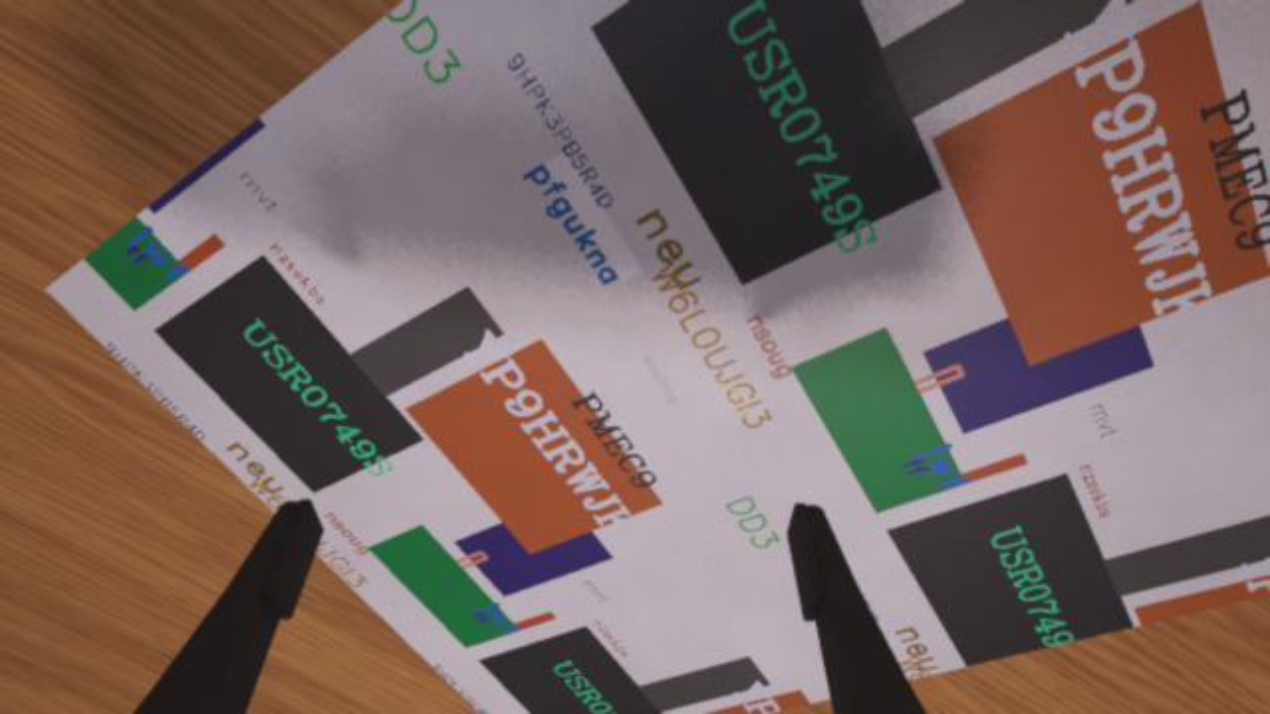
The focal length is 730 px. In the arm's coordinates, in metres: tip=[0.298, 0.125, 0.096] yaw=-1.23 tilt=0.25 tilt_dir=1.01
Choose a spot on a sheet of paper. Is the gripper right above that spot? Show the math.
Sheet of paper: at (737, 330)
Spot straight below the gripper: (609, 359)
Offset right in the picture ≈ 0.028 m
Offset up in the picture ≈ 0.010 m
Picture right, in the arm's axes = (cos(yaw), sin(yaw)) = (cos(-1.23), sin(-1.23)) = (0.334, -0.942)
Picture up, in the arm's axes = (-sin(yaw), cos(yaw)) = (0.942, 0.334)
Move = offset right × picture right + offset up × picture up = 0.028 × (0.334, -0.942) + 0.010 × (0.942, 0.334) = (0.019, -0.023) m
Target = tip + move = (0.298, 0.125) + (0.019, -0.023) = (0.317, 0.102) m
Length of the move = √(0.019² + (-0.023)²) = 0.030 m
Lined up (within 0.02 m)? 0.030 ≥ 0.02, so no
